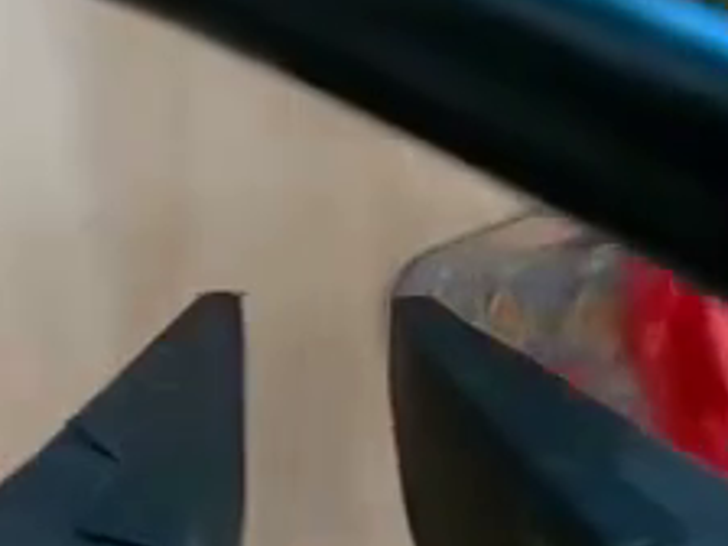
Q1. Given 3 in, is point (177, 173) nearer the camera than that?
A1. no

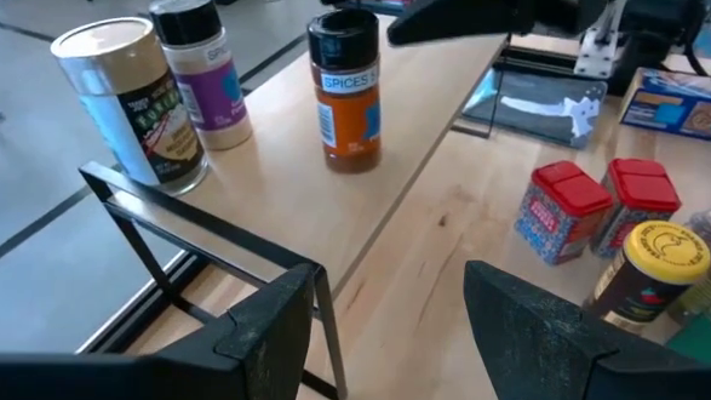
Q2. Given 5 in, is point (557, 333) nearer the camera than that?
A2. yes

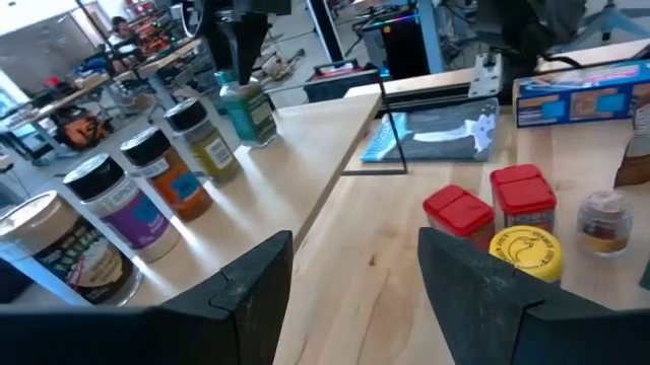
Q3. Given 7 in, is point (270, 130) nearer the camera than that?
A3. no

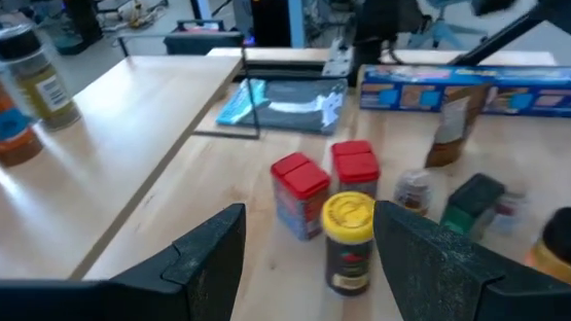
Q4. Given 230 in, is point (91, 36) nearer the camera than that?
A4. yes

